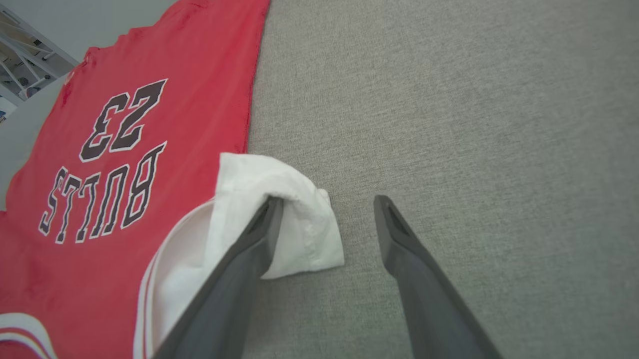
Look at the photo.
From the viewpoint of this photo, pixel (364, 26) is 191 millimeters away.
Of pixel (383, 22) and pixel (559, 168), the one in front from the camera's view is pixel (559, 168).
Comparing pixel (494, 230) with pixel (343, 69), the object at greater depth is pixel (343, 69).
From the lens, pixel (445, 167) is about 131 millimeters away.
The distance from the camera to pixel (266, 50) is 215 millimeters.
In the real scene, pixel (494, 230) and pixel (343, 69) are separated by 139 millimeters, point to point.
